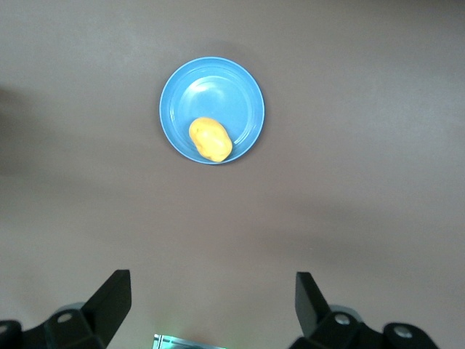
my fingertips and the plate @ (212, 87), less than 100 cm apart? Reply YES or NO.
YES
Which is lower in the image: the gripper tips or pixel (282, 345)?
pixel (282, 345)
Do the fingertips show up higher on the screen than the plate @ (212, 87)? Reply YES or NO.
NO
